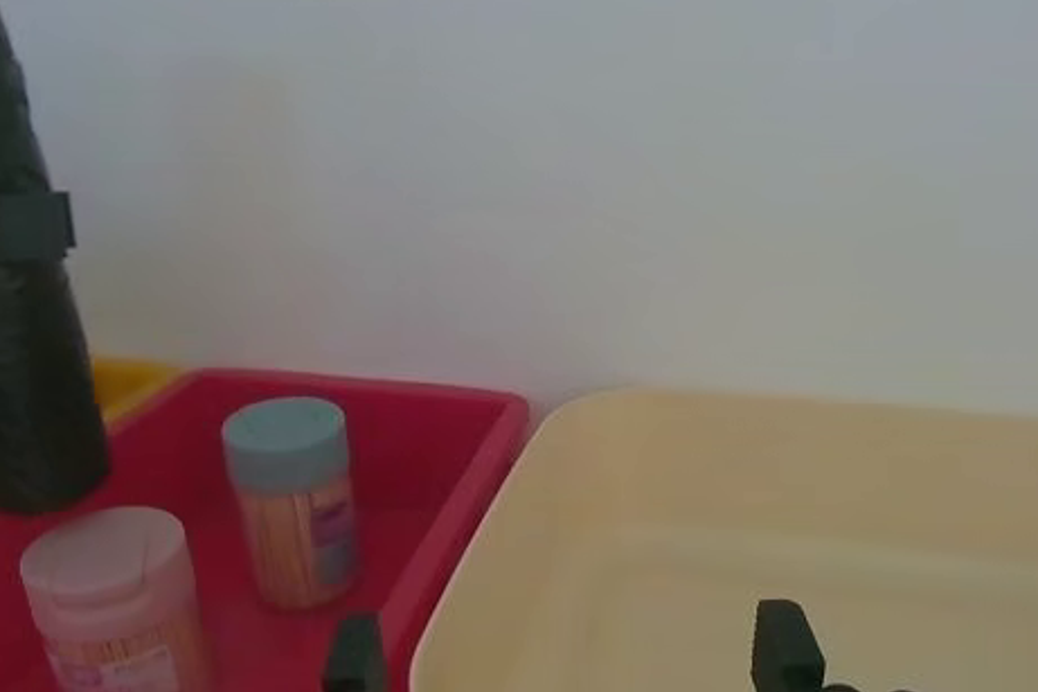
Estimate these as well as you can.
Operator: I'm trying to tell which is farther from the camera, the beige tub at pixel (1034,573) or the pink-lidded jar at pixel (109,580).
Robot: Looks like the beige tub.
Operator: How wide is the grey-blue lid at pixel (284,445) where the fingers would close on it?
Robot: Approximately 4.6cm.
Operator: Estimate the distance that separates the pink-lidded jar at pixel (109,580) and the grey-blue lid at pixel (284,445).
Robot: My estimate is 8.8cm.
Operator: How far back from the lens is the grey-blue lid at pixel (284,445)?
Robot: About 33.3cm from the camera.
